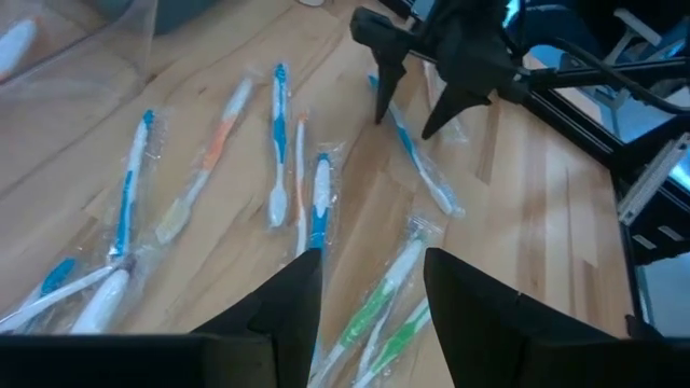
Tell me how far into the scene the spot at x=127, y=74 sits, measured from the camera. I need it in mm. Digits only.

281

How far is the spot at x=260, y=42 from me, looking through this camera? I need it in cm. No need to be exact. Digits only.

37

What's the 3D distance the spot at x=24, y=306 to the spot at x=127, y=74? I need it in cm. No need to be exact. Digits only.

19

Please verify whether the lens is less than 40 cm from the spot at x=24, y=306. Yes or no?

yes

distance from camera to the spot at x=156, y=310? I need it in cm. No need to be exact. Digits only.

21

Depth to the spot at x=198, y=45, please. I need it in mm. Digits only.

328

